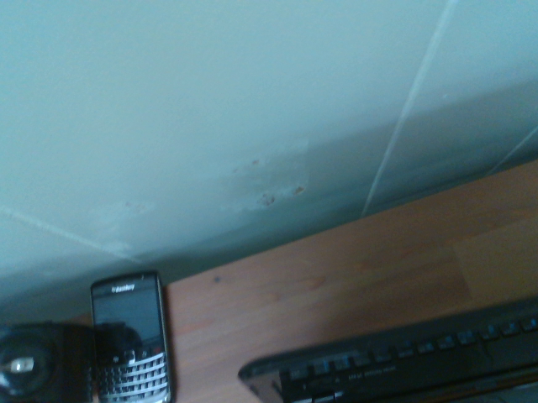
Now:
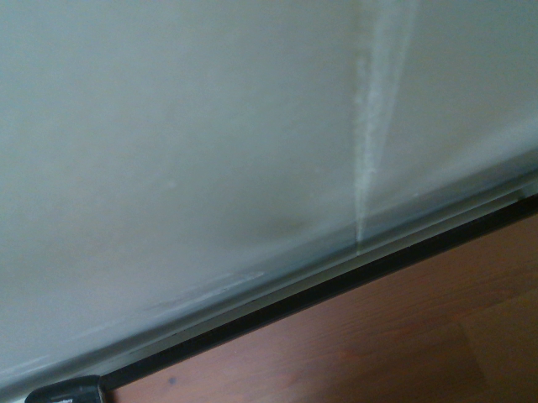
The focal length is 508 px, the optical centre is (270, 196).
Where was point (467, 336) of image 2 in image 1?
[458, 257]
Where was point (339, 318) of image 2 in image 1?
[357, 238]
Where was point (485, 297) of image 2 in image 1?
[473, 228]
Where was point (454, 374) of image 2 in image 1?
[446, 285]
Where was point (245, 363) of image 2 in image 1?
[278, 268]
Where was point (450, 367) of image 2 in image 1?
[444, 280]
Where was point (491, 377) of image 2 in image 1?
[475, 289]
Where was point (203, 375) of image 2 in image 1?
[244, 277]
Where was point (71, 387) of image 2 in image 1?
[134, 276]
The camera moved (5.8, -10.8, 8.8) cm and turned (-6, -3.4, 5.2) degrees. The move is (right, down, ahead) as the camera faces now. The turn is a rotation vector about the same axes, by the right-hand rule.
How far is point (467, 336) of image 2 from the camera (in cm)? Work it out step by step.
Match in image 1: (458, 257)
Lens distortion: small
Corrected for the turn = (458, 257) rotated by (6, 3.4, -5.2) degrees = (494, 185)
Parallax in y = 185 − 336 = -151 px
Pixels from centre = 185 − 196 = -11 px
Depth = (focal length × move down − pixels from centre × move ahead) / parallax = (508 × (-10.8) − (-11) × 8.8) / (-151) = (-5486.4 − (-96.8)) / (-151) = -5389.6 / (-151) = 35.7 cm
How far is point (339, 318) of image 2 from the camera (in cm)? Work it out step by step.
Match in image 1: (357, 238)
Lens distortion: small
Corrected for the turn = (357, 238) rotated by (6, 3.4, -5.2) degrees = (389, 175)
Parallax in y = 175 − 318 = -143 px
Pixels from centre = 175 − 196 = -21 px
Depth = (focal length × move down − pixels from centre × move ahead) / parallax = (508 × (-10.8) − (-21) × 8.8) / (-143) = (-5486.4 − (-184.8)) / (-143) = -5301.6 / (-143) = 37.1 cm
